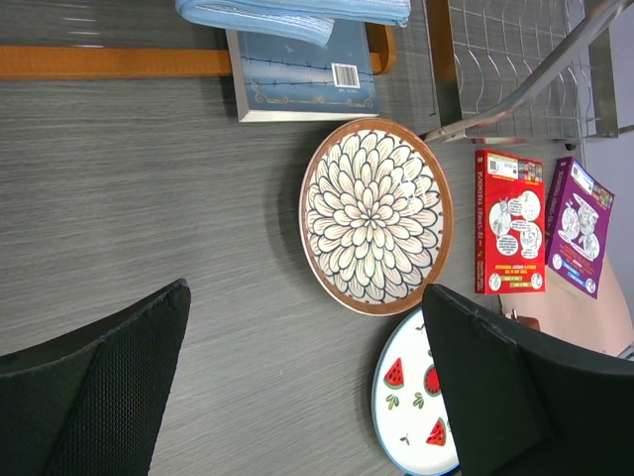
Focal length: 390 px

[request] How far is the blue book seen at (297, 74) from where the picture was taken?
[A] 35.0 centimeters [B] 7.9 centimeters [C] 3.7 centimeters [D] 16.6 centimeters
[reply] [A] 35.0 centimeters
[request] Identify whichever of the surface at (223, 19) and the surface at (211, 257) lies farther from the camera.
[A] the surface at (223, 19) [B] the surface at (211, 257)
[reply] [B] the surface at (211, 257)
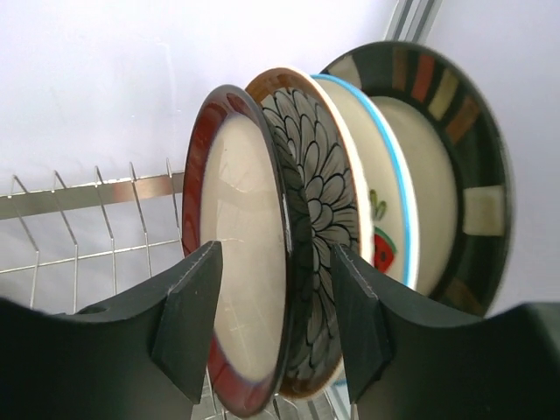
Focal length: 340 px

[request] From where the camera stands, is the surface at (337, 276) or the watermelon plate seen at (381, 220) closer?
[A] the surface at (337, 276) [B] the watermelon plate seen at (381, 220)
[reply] [A] the surface at (337, 276)
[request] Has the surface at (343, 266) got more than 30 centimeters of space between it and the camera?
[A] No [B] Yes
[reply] [A] No
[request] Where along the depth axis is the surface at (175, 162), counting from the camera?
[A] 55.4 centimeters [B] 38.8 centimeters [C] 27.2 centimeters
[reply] [B] 38.8 centimeters
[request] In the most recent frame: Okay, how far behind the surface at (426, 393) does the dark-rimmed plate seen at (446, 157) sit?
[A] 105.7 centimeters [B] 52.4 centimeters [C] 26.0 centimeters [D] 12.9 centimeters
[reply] [D] 12.9 centimeters
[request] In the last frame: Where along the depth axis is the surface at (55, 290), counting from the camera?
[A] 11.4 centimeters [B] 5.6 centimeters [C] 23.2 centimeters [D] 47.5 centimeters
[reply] [D] 47.5 centimeters
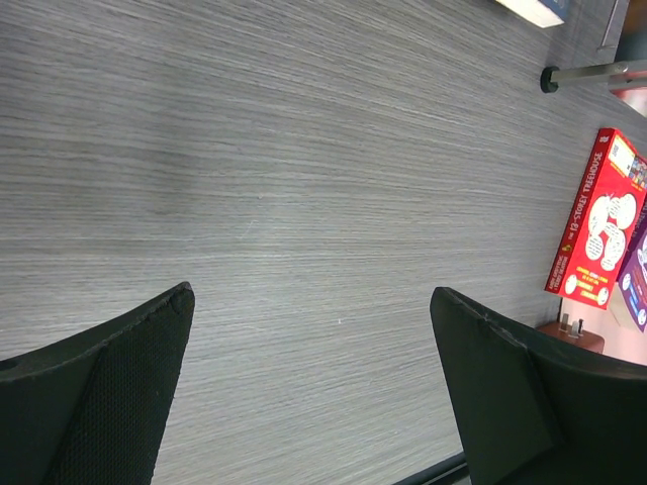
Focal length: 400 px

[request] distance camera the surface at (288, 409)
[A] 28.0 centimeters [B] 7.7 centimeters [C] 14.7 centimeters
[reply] [A] 28.0 centimeters
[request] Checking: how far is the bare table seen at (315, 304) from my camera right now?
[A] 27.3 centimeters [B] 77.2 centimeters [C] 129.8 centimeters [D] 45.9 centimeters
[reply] [A] 27.3 centimeters
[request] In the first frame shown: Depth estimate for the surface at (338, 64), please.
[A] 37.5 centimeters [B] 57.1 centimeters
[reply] [A] 37.5 centimeters
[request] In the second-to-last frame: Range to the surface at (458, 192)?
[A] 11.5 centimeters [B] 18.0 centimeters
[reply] [B] 18.0 centimeters
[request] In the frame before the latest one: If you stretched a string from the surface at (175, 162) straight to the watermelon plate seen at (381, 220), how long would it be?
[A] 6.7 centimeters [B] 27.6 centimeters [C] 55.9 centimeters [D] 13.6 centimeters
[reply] [B] 27.6 centimeters
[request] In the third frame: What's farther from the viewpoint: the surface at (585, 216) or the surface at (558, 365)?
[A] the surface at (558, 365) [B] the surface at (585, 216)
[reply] [B] the surface at (585, 216)
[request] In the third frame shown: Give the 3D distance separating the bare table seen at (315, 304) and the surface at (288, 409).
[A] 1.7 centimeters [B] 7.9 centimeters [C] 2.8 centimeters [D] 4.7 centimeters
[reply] [B] 7.9 centimeters
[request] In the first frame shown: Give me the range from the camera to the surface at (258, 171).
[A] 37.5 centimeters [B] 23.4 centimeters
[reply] [A] 37.5 centimeters
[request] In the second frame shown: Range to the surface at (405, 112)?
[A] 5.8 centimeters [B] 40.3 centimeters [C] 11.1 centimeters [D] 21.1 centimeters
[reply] [D] 21.1 centimeters
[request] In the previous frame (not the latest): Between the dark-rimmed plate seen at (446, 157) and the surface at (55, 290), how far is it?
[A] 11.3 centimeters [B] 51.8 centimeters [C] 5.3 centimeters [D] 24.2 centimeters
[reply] [B] 51.8 centimeters
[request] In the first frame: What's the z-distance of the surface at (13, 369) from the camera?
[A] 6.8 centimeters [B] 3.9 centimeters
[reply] [A] 6.8 centimeters
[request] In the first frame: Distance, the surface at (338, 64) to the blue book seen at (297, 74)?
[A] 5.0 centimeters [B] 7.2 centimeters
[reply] [A] 5.0 centimeters
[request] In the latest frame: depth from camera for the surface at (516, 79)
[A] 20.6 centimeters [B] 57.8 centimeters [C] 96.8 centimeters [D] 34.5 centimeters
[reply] [D] 34.5 centimeters
